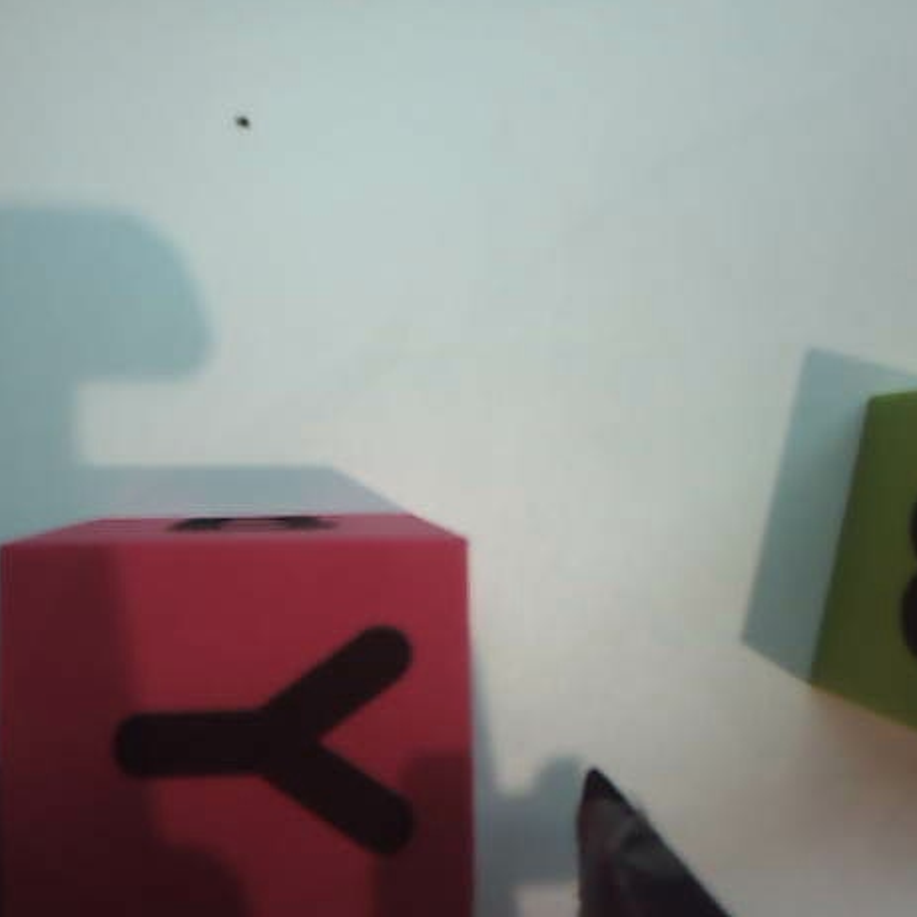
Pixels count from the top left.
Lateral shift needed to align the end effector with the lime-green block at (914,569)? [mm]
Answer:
Estimate: 88 millimetres to the right.
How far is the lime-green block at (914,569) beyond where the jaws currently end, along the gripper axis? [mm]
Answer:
45 millimetres.
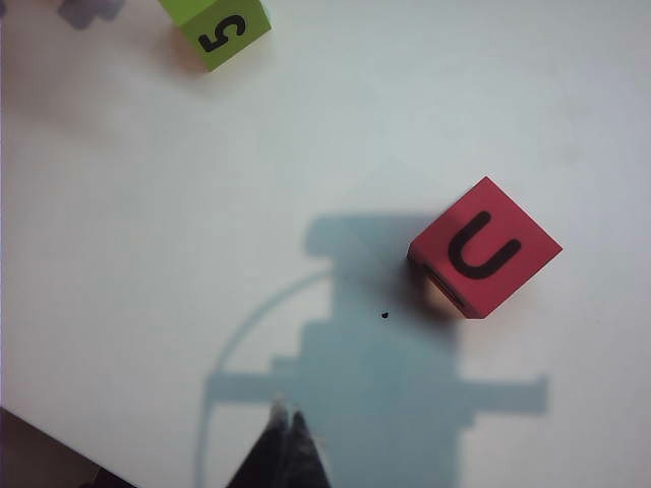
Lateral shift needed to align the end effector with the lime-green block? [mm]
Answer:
Estimate: 66 millimetres to the left.
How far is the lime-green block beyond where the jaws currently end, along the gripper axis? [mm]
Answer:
246 millimetres.
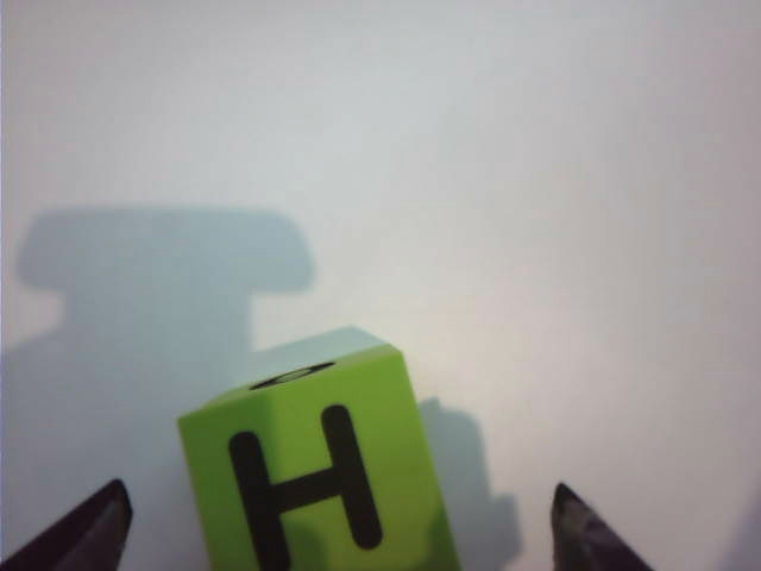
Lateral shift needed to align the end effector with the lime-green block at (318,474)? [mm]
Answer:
Estimate: 6 millimetres to the left.
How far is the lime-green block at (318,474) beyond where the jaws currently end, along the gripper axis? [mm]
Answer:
17 millimetres.
